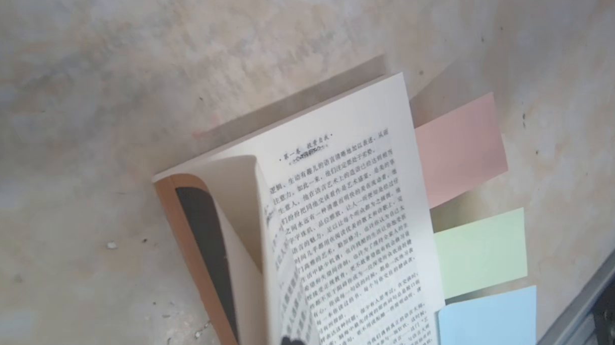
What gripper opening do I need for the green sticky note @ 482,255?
roughly 5.1 centimeters
